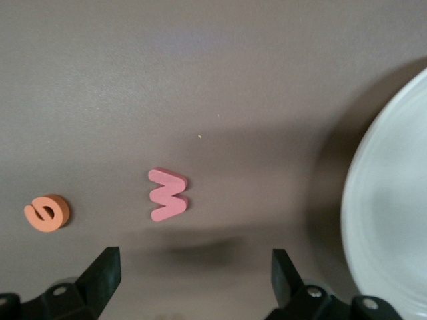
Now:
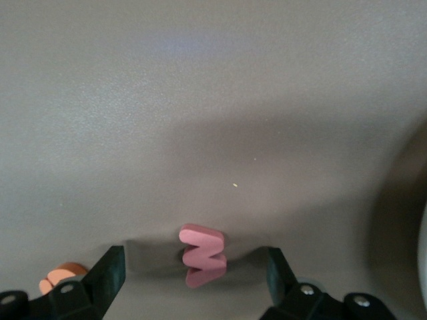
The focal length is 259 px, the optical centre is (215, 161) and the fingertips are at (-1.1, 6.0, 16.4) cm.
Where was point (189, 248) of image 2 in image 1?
[156, 186]
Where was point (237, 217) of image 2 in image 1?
[199, 163]
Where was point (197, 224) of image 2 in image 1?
[165, 168]
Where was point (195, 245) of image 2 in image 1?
[161, 184]
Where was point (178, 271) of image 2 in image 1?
[145, 205]
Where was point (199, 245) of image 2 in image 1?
[165, 184]
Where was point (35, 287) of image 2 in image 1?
[20, 214]
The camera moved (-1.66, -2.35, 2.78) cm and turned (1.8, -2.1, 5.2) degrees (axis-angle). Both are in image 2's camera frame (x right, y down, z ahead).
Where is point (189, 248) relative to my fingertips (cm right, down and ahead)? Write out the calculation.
Match in image 1: (156, 186)
Lens distortion: small
Without the rotation = (156, 186) rotated by (-1.8, 2.1, -5.2) degrees = (169, 199)
Parallax in y = 199 - 248 = -49 px
Pixels from centre = 199 - 161 = 38 px
Depth = (focal length · move down - pixels from centre · move ahead) / parallax = (259 · (-2.35) - 38 · 2.78) / (-49) = (-608.65 - 105.64) / (-49) = -714.29 / (-49) = 14.6 cm
Right of the camera = (x - centre x) · depth / focal length = (189 - 215) · 14.6 / 259 = -1.5 cm
Down from the camera = (y - centre y) · depth / focal length = (248 - 161) · 14.6 / 259 = 4.9 cm
From the fingertips = (right, down, depth) - fingertips = (-1.5, 4.9, 14.6) - (-1.1, 6.0, 16.4) = (-0.4, -1.1, -1.8) cm
Between the fingers? maybe
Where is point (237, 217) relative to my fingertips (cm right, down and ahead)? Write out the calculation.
Match in image 1: (199, 163)
Lens distortion: small
Without the rotation = (199, 163) rotated by (-1.8, 2.1, -5.2) degrees = (209, 172)
Parallax in y = 172 - 217 = -45 px
Pixels from centre = 172 - 161 = 11 px
Depth = (focal length · move down - pixels from centre · move ahead) / parallax = (259 · (-2.35) - 11 · 2.78) / (-45) = (-608.65 - 30.58) / (-45) = -639.23 / (-45) = 14.2 cm
Right of the camera = (x - centre x) · depth / focal length = (237 - 215) · 14.2 / 259 = 1.2 cm
Down from the camera = (y - centre y) · depth / focal length = (217 - 161) · 14.2 / 259 = 3.1 cm
From the fingertips = (right, down, depth) - fingertips = (1.2, 3.1, 14.2) - (-1.1, 6.0, 16.4) = (2.3, -2.9, -2.2) cm
Between the fingers? no
